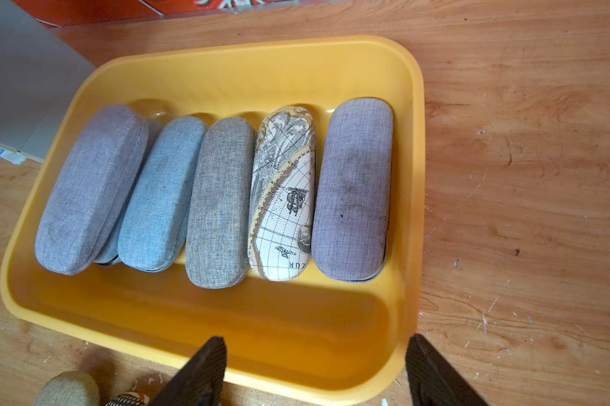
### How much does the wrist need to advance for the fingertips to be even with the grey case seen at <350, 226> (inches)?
4.3 inches.

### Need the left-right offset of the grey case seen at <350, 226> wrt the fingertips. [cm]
Right 2.4 centimeters.

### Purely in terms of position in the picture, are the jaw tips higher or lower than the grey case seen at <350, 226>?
Lower.

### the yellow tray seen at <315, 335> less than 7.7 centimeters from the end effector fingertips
No.

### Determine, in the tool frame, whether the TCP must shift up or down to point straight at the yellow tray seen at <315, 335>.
Down.

